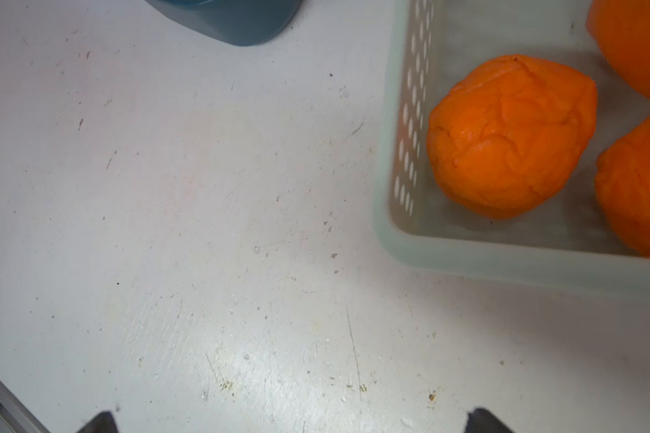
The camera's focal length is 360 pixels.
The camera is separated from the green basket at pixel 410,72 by 15.4 cm.
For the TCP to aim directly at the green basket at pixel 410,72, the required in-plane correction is 4.8 cm to the right and 7.4 cm up.
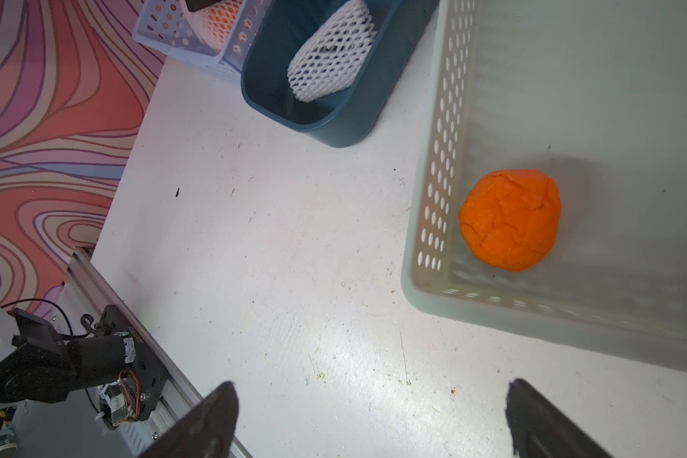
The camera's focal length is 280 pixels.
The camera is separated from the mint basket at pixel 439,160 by 20.6 cm.
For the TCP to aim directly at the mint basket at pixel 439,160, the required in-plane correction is 4.6 cm to the right and 4.3 cm up.
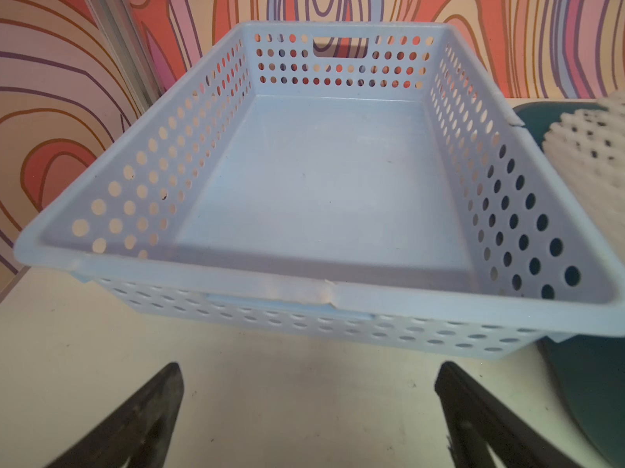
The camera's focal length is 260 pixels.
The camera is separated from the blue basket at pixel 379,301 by 9.6 cm.
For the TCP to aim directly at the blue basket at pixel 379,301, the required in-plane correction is 2.5 cm to the right and 2.3 cm up.
